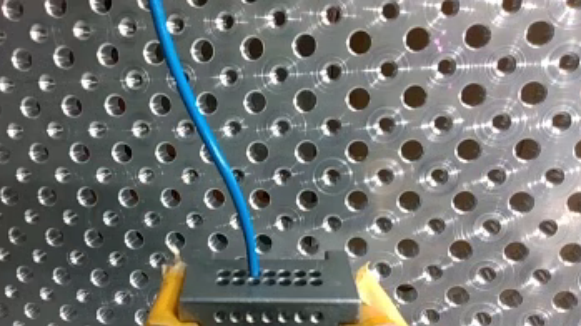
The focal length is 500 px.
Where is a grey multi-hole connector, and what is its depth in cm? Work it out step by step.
Location: (295, 303)
Edge pixels: (180, 296), (356, 293)
Size in pixels = √((356 - 180)² + (296 - 293)²) = 176 px
Actual size ≈ 4.3 cm
Depth = focal length · actual size / size in pixels = 500 · 4.3 / 176 = 12.2 cm
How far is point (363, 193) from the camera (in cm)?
20.4
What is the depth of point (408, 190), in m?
0.196
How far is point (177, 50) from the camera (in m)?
0.198
